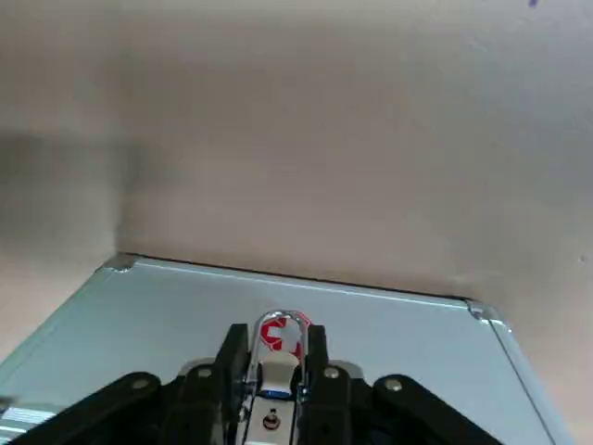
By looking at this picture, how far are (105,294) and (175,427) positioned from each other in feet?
0.46

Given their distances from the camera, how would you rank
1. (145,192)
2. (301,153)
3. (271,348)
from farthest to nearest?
(145,192)
(301,153)
(271,348)

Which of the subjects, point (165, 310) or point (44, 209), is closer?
point (165, 310)

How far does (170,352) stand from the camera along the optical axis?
0.536ft

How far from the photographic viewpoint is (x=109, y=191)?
21.5 centimetres

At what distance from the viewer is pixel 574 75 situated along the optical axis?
16.2 cm

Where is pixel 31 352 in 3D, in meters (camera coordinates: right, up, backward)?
(-0.118, -0.055, -0.157)

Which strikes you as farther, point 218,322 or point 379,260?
point 379,260

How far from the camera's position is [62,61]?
182 millimetres

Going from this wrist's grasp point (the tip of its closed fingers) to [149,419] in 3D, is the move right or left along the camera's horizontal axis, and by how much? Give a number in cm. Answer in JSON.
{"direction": "left", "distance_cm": 3.1}

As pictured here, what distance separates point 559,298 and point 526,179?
8.5cm

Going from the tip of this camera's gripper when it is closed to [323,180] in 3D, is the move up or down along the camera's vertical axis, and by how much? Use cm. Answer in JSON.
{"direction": "up", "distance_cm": 7.7}

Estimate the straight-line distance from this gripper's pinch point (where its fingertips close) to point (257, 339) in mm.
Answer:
18

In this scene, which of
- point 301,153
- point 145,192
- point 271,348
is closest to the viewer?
point 271,348

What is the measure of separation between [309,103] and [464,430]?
0.15 m

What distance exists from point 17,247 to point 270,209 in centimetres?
18.0

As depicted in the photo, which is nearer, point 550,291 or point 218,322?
point 218,322

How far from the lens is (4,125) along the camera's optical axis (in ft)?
0.66

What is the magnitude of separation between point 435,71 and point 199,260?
17.2 cm

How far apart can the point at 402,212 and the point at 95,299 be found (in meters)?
0.17

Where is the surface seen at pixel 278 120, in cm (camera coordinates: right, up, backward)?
(-1.0, 5.5, -18.5)

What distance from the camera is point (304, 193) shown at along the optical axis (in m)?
0.20

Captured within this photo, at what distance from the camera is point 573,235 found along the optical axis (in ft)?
0.65

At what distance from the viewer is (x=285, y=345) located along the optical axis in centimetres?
17.3

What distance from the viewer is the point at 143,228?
22.5cm

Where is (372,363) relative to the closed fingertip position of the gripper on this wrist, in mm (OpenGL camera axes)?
(43, -13, -12)

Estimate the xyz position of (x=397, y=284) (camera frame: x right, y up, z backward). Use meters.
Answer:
(0.062, -0.035, -0.225)
